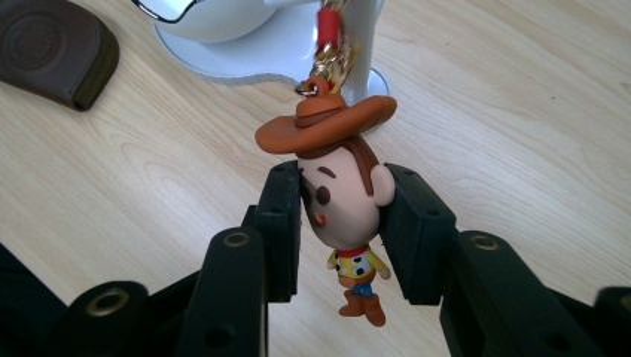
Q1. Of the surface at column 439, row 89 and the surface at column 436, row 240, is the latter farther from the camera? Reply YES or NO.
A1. NO

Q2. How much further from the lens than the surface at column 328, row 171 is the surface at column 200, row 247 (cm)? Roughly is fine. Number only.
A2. 18

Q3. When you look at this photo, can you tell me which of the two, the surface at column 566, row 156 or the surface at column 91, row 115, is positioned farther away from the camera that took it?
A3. surface at column 91, row 115

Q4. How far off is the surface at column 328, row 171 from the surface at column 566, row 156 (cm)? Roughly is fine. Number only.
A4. 25

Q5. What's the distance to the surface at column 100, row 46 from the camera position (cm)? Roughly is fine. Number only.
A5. 28

